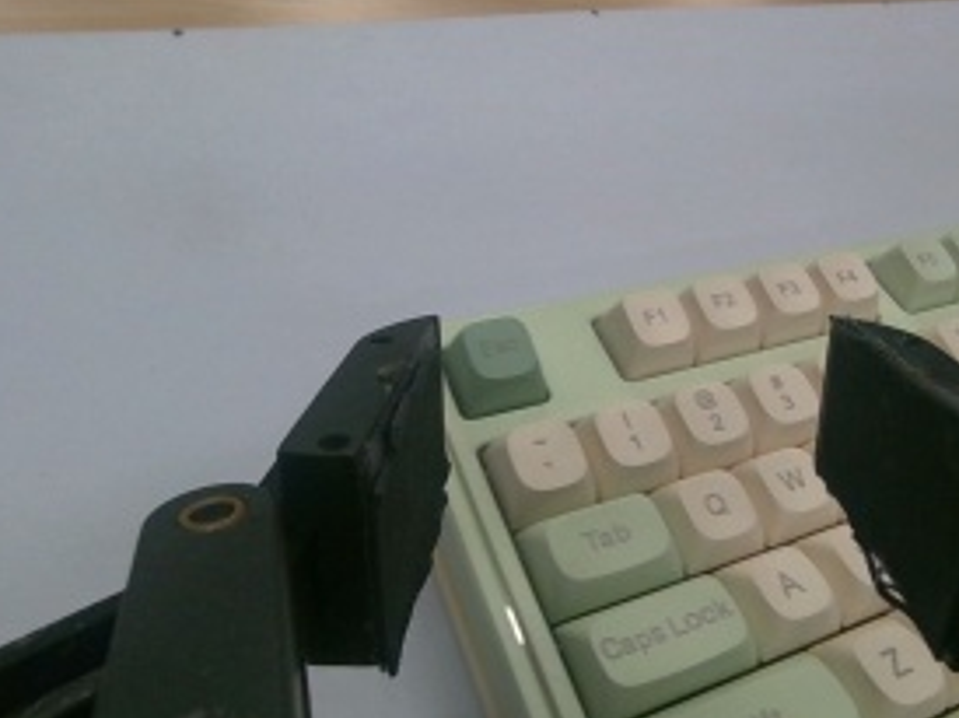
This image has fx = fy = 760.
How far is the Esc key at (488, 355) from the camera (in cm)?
15.9
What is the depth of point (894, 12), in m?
0.454
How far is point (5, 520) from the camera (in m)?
0.158
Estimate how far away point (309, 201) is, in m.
0.249
